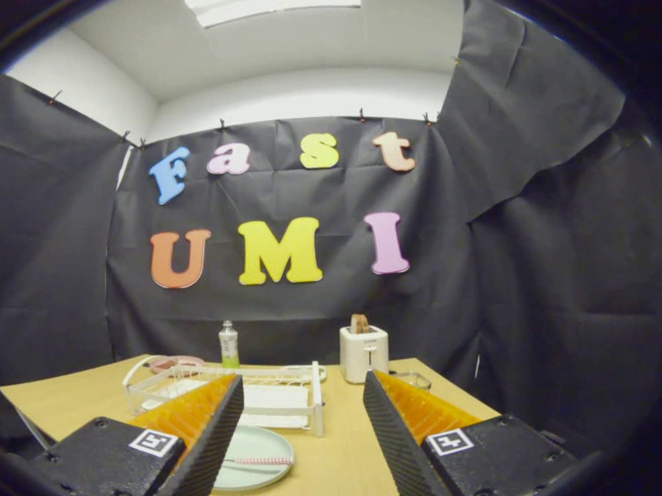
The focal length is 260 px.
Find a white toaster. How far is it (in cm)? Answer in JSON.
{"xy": [363, 352], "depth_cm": 66.6}
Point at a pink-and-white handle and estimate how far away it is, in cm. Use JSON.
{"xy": [259, 461], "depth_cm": 26.4}
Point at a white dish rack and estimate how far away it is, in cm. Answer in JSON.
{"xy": [267, 394], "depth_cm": 58.9}
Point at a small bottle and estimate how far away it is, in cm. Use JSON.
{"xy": [228, 344], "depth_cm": 76.1}
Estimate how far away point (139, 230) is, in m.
1.067
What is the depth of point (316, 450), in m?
0.315
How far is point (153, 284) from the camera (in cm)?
103.8
